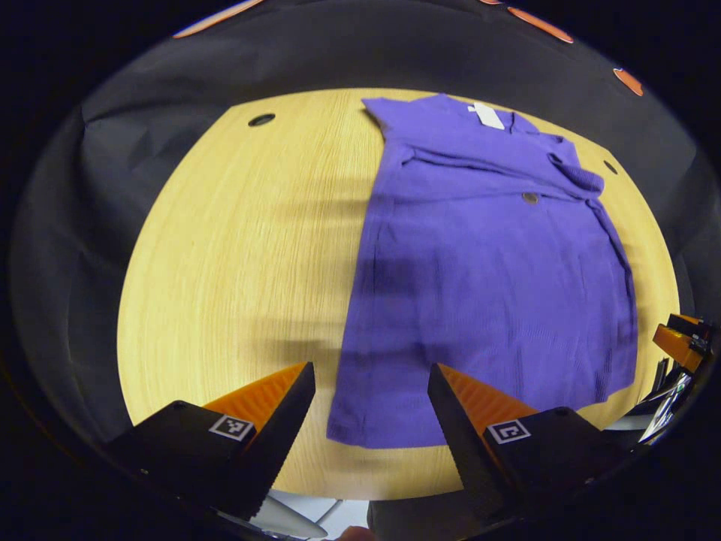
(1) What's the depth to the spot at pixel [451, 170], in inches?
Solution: Around 10.7 in.
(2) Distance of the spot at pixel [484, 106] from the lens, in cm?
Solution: Around 34.6 cm.
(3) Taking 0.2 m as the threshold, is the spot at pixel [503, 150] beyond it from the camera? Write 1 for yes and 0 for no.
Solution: 1
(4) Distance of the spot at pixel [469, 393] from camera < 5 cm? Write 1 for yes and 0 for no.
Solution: 0
